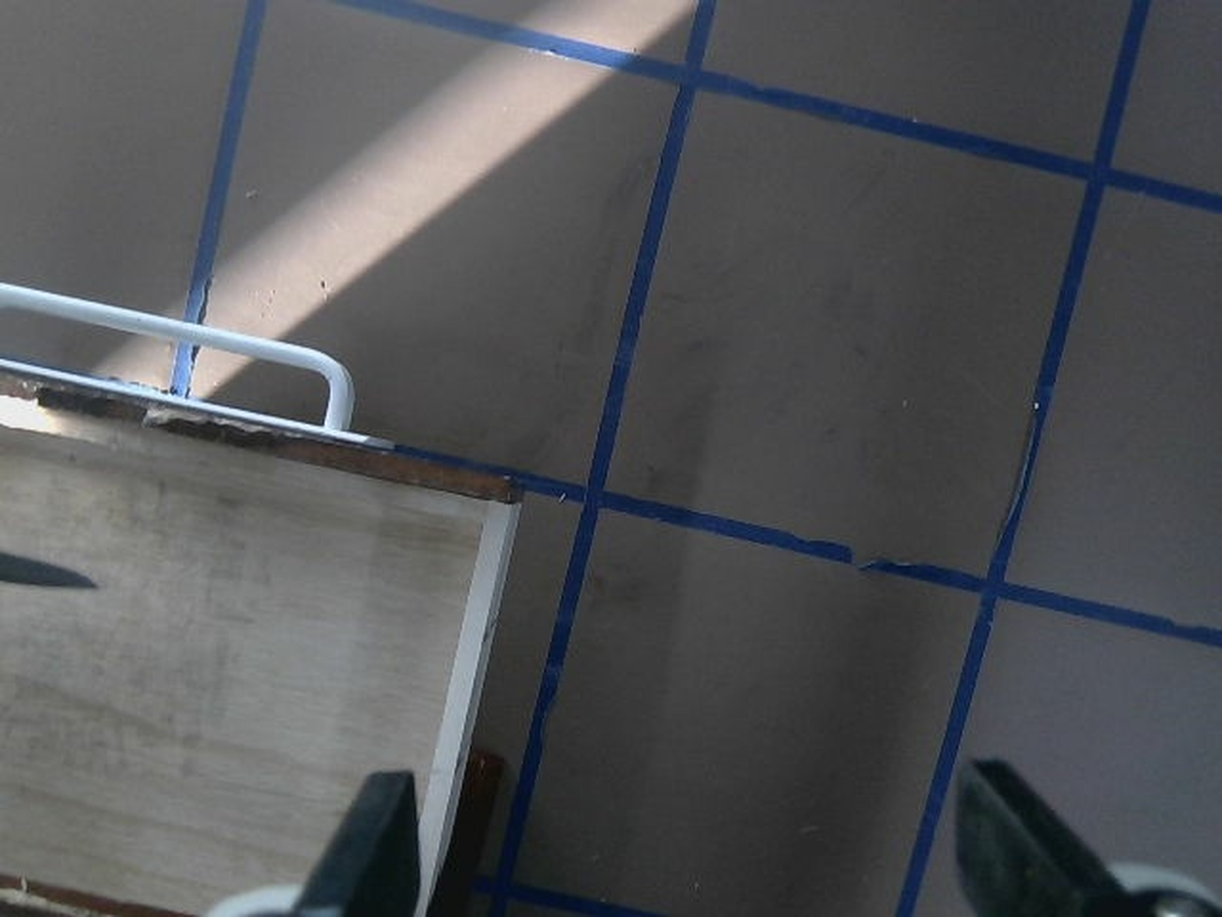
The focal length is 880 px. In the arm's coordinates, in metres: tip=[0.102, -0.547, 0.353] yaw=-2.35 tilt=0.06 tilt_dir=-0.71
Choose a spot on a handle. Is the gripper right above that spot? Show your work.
Handle: pixel (14, 297)
Spot straight below the gripper: (641, 542)
Error right in the picture ≈ -0.270 m
Error up in the picture ≈ 0.127 m
Picture right, in the arm's axes = (cos(yaw), sin(yaw)) = (cos(-2.35), sin(-2.35)) = (-0.703, -0.711)
Picture up, in the arm's axes = (-sin(yaw), cos(yaw)) = (0.711, -0.703)
Move = error right * picture right + error up * picture up = -0.270 * (-0.703, -0.711) + 0.127 * (0.711, -0.703) = (0.280, 0.103) m
Goal = tip + move = (0.102, -0.547) + (0.280, 0.103) = (0.382, -0.444) m
Distance to move = sqrt(0.280^2 + 0.103^2) = 0.298 m
Lined up (within 0.02 m)? 0.298 >= 0.02, so no
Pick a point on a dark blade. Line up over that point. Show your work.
Dark blade: pixel (23, 572)
Spot straight below the gripper: (641, 542)
Error right in the picture ≈ -0.273 m
Error up in the picture ≈ 0.007 m (measured parallel to the ground, though from here the point appears below the landing spot)
Picture right, in the arm's axes = (cos(yaw), sin(yaw)) = (cos(-2.35), sin(-2.35)) = (-0.703, -0.711)
Picture up, in the arm's axes = (-sin(yaw), cos(yaw)) = (0.711, -0.703)
Move = error right * picture right + error up * picture up = -0.273 * (-0.703, -0.711) + 0.007 * (0.711, -0.703) = (0.197, 0.189) m
Goal = tip + move = (0.102, -0.547) + (0.197, 0.189) = (0.299, -0.358) m
Distance to move = sqrt(0.197^2 + 0.189^2) = 0.273 m
Lined up to begin with (within 0.02 m)? 0.273 >= 0.02, so no
